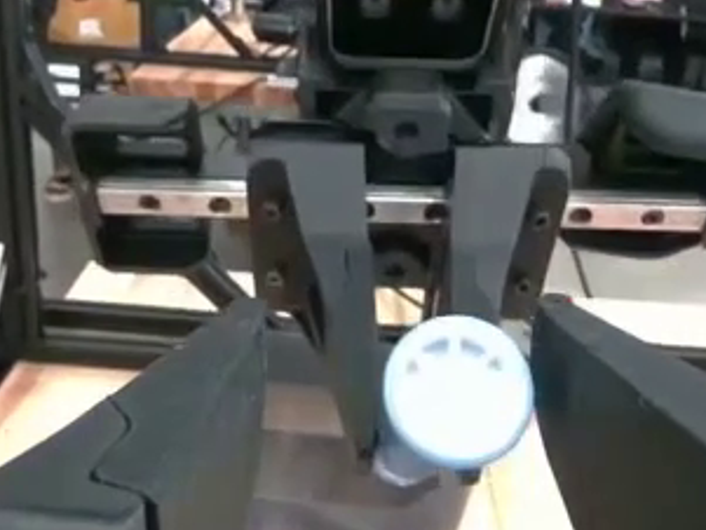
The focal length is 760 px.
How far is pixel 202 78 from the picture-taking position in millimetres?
1561

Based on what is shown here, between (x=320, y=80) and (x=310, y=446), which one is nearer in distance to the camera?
(x=320, y=80)

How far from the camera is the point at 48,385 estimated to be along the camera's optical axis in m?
0.602

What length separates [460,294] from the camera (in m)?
0.173

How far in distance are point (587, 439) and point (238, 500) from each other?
4.1 centimetres

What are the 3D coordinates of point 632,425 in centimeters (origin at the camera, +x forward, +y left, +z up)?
(7.9, -2.8, -1.6)

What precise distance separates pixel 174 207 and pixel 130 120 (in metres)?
0.027

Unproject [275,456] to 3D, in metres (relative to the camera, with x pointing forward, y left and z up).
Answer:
(0.553, 0.055, -0.134)

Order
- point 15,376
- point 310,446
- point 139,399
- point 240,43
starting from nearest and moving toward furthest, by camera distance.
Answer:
point 139,399 → point 310,446 → point 15,376 → point 240,43

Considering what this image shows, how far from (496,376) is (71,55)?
5.686 ft

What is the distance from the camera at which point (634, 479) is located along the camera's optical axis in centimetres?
8.0

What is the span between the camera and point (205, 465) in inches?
2.86

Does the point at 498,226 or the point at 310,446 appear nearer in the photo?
the point at 498,226

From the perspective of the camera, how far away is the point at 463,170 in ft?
0.607

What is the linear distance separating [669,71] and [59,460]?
15.529 feet

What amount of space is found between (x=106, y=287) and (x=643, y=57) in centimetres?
415.3

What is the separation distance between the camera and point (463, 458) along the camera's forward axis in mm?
89

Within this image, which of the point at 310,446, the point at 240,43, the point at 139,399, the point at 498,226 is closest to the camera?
the point at 139,399

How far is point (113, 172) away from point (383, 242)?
0.079m

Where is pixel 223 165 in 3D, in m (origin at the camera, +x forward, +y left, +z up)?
(0.215, 0.037, 0.029)

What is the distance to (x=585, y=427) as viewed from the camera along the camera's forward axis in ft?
0.297

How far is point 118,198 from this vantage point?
0.676 ft

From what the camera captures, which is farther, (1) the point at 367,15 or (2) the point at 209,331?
(1) the point at 367,15
